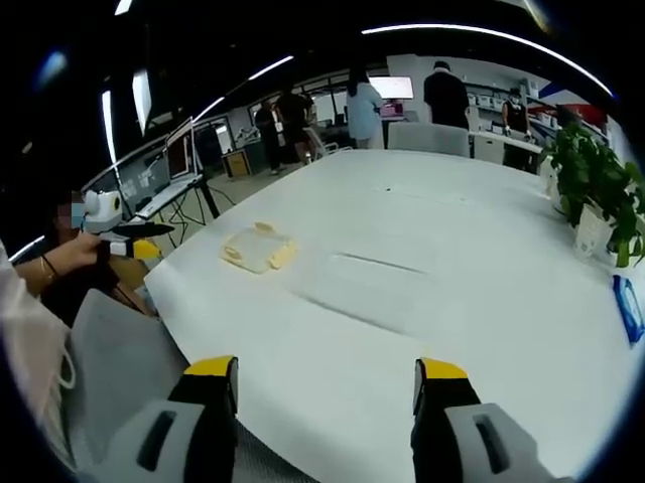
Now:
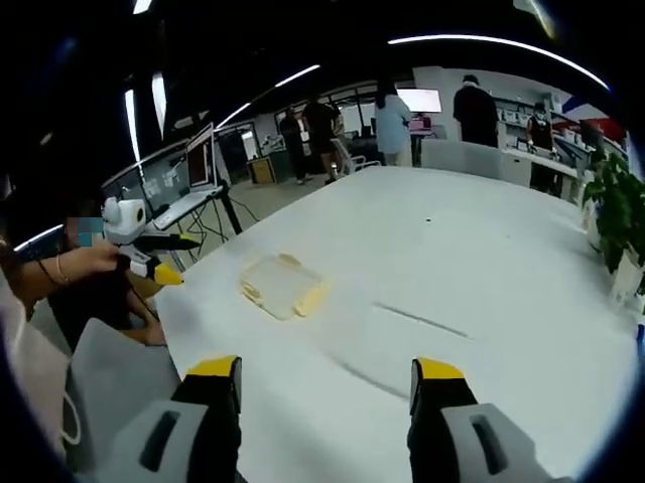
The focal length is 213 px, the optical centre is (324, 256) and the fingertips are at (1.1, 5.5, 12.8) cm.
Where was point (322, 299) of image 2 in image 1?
[294, 254]
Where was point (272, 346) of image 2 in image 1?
[251, 294]
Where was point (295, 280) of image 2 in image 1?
[270, 243]
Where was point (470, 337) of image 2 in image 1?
[429, 275]
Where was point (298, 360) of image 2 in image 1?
[274, 301]
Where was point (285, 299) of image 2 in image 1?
[261, 257]
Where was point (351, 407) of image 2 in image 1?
[320, 332]
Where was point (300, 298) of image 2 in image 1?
[274, 255]
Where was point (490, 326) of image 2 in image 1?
[449, 267]
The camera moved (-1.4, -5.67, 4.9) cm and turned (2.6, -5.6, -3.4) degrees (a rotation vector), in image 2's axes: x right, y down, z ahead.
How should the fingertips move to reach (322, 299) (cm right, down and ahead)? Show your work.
Match in image 1: (294, 254)
Lens distortion: small
Corrected for the turn = (294, 254) rotated by (-2.6, 5.6, 3.4) degrees = (315, 262)
Parallax in y = 262 - 299 = -37 px
Pixels from centre = 262 - 256 = 6 px
Depth = (focal length · move down - pixels from centre · move ahead) / parallax = (213 · (-5.67) - 6 · 4.9) / (-37) = (-1207.71 - 29.4) / (-37) = -1237.11 / (-37) = 33.4 cm
Right of the camera = (x - centre x) · depth / focal length = (322 - 324) · 33.4 / 213 = -0.3 cm
Down from the camera = (y - centre y) · depth / focal length = (299 - 256) · 33.4 / 213 = 6.7 cm
From the fingertips = (right, down, depth) - fingertips = (-0.3, 6.7, 33.4) - (1.1, 5.5, 12.8) = (-1.4, 1.2, 20.6) cm
Between the fingers? no
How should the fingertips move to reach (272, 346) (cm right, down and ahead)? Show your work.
Match in image 1: (251, 294)
Lens distortion: too large to triangulate
Estimated depth ≈ 27.3 cm
Right of the camera ≈ -7.2 cm
Down from the camera ≈ 12.6 cm
From the fingertips = (right, down, depth) - fingertips = (-7.2, 12.6, 27.3) - (1.1, 5.5, 12.8) = (-8.3, 7.1, 14.5) cm
Between the fingers? no
